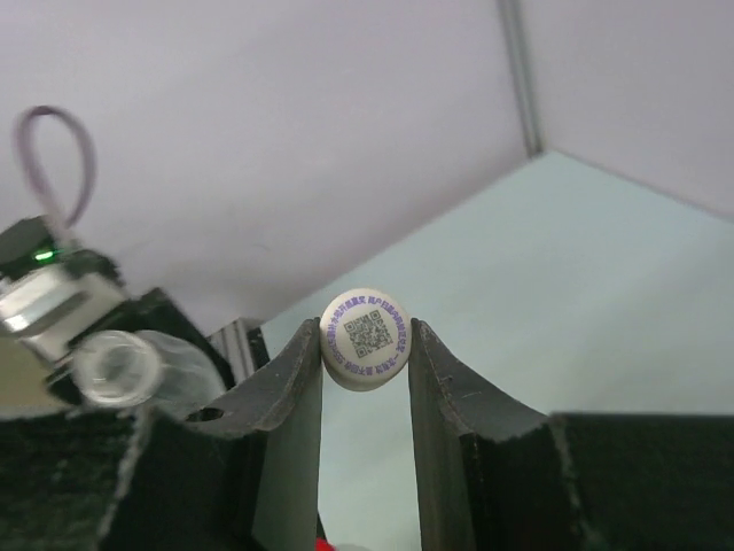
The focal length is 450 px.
Input: what is distance of the white cap at x=365, y=339 to the camera
A: 13.2 centimeters B: 24.3 centimeters C: 82.8 centimeters D: 44.8 centimeters
Output: A: 13.2 centimeters
Input: For my depth test, please say which of point x=705, y=129 and point x=338, y=95 is the farther object.
A: point x=705, y=129 B: point x=338, y=95
Output: B: point x=338, y=95
Input: please estimate depth for point x=578, y=125
A: 57.1 centimeters B: 82.3 centimeters C: 118.5 centimeters
Output: B: 82.3 centimeters
Input: Which of these two is further from the camera: point x=484, y=256, point x=562, y=310?
A: point x=484, y=256 B: point x=562, y=310
Output: A: point x=484, y=256
